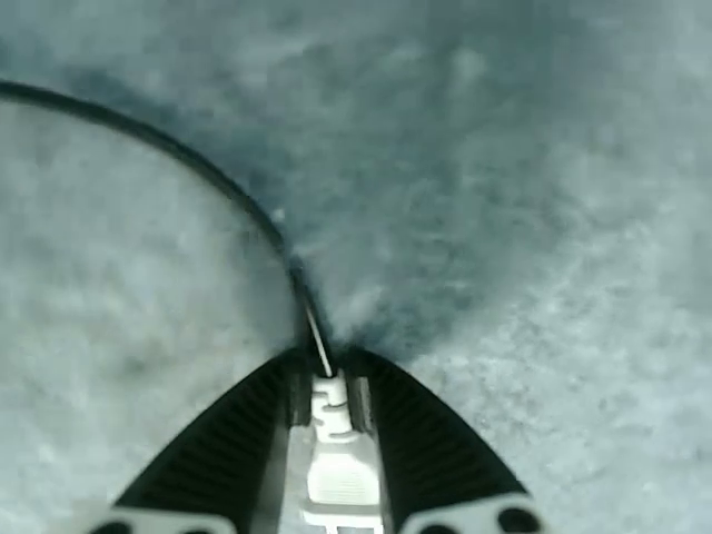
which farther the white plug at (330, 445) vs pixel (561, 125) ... The white plug at (330, 445).
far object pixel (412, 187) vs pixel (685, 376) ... Pixel (685, 376).
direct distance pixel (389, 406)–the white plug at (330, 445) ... 21mm.
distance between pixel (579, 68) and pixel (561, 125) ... 10mm.
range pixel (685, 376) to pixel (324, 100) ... 103mm.
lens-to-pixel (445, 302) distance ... 109mm.
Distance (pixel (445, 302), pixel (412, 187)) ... 27mm.
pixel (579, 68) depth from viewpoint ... 88mm.
